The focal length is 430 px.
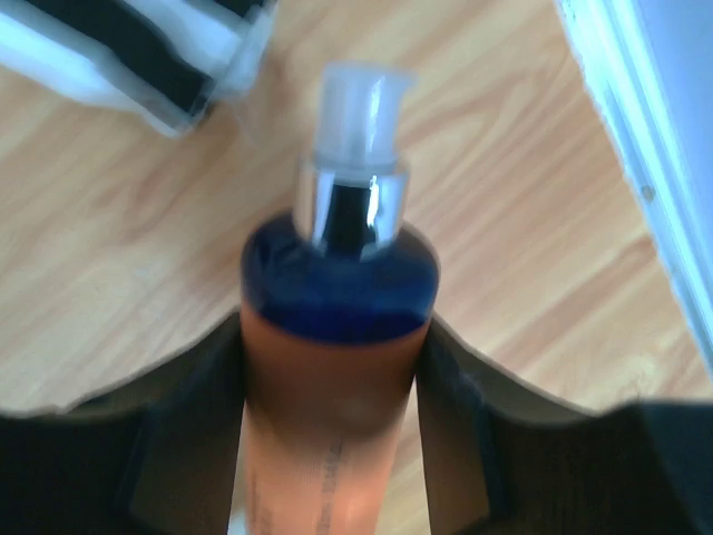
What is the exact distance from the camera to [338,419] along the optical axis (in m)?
0.113

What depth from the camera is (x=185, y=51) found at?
12.0 cm

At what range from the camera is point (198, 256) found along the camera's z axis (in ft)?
0.539

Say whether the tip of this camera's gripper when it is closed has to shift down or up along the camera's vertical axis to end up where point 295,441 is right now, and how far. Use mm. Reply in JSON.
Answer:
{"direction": "down", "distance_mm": 29}

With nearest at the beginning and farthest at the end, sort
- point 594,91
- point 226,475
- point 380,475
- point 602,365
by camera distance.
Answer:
1. point 226,475
2. point 380,475
3. point 594,91
4. point 602,365

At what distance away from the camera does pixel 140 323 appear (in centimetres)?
16.7

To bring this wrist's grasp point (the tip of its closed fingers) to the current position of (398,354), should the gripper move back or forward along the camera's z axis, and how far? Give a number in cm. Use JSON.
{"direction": "back", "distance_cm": 4.0}

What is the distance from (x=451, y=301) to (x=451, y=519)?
0.403ft

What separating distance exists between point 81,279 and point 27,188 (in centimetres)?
3.5

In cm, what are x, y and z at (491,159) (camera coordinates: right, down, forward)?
(5.8, -4.4, 18.2)

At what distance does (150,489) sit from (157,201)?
11.1 centimetres

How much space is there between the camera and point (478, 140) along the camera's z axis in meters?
0.178

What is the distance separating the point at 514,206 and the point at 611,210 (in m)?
0.055

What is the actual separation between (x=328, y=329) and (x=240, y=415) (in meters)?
0.042

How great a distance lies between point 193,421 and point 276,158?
10.3 centimetres

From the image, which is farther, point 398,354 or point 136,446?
point 398,354

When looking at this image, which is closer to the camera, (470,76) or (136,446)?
(136,446)

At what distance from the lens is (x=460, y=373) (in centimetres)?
9.0

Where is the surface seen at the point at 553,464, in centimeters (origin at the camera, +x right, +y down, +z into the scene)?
(2.3, 2.3, 5.0)

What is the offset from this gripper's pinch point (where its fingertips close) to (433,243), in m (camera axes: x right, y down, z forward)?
(0.041, -0.029, 0.040)

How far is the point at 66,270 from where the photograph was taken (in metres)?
0.154

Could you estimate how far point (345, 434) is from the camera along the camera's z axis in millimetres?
117

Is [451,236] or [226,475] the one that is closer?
[226,475]

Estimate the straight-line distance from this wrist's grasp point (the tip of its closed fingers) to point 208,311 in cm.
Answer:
5.7

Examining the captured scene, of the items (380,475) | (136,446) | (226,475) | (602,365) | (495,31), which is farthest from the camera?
(602,365)

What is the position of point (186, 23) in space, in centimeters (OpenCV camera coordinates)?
(-4.6, -6.7, 11.9)

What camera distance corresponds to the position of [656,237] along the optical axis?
23.1 centimetres
